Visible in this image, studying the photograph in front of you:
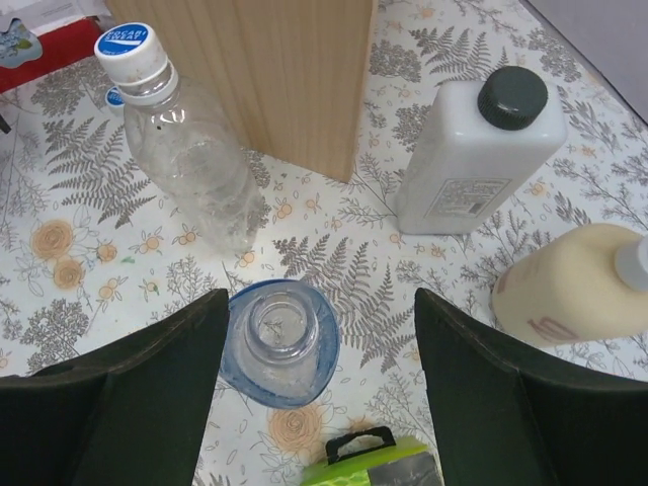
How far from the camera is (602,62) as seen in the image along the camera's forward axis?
453 mm

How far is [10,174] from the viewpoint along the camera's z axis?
40.3 cm

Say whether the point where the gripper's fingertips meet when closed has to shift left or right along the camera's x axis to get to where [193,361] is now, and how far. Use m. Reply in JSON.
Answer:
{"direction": "left", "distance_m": 0.035}

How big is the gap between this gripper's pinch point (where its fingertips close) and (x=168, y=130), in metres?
0.137

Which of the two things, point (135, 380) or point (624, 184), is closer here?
point (135, 380)

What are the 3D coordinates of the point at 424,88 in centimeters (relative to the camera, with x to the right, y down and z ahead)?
(11.1, -17.6, 43.8)

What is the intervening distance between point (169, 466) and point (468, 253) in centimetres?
33.6

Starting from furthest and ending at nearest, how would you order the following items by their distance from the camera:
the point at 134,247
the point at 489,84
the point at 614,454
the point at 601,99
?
the point at 601,99 → the point at 134,247 → the point at 489,84 → the point at 614,454

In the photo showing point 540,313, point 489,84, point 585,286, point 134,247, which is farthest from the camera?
point 134,247

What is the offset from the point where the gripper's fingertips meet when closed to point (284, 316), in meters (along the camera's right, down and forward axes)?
(-0.016, 0.011, 0.023)

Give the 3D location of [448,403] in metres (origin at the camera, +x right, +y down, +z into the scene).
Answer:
(0.034, 0.043, 0.109)

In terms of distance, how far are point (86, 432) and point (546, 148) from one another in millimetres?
259

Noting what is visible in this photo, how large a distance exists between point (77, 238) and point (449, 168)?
34.6 centimetres

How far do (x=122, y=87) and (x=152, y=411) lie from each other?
0.171m

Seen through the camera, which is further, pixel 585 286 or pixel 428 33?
pixel 428 33

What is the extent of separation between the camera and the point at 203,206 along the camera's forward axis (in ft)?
0.910

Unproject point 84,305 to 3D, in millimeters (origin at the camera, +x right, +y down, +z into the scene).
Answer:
(-220, 53, 362)

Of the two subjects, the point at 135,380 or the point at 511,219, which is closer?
the point at 135,380

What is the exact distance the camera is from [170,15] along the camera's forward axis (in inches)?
10.72

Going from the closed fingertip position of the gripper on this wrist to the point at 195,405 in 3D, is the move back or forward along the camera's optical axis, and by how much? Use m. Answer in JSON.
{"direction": "back", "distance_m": 0.037}

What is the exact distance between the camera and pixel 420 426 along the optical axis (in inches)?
13.01

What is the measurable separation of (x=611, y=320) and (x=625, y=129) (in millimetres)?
289

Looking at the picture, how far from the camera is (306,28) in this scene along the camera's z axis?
0.780ft

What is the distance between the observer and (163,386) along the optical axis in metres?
0.090

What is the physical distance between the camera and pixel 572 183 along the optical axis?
1.319 feet

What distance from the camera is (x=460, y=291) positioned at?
14.44 inches

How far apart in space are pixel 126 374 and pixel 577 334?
0.949 ft
